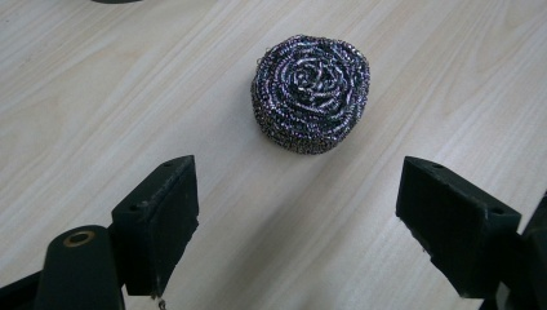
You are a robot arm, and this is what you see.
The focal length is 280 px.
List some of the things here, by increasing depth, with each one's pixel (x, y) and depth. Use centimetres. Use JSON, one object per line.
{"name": "black object", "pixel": [85, 268], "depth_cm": 6.6}
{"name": "black object", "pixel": [470, 235], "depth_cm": 8.3}

